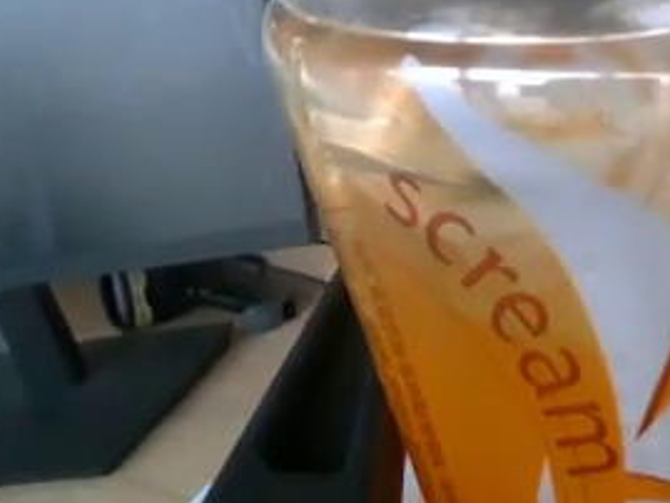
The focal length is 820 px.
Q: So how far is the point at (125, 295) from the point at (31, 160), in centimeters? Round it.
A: The real-world distance between the point at (125, 295) and the point at (31, 160) is approximately 21 cm.
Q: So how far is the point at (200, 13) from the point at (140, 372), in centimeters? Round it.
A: The real-world distance between the point at (200, 13) and the point at (140, 372) is approximately 26 cm.
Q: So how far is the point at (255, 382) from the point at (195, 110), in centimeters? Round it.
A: The real-world distance between the point at (255, 382) and the point at (195, 110) is approximately 18 cm.
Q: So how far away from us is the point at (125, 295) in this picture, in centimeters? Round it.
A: In this image, the depth of the point at (125, 295) is roughly 72 cm.
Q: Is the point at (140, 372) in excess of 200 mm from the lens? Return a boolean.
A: true
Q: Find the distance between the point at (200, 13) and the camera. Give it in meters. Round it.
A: The point at (200, 13) appears at a camera distance of 0.46 m.
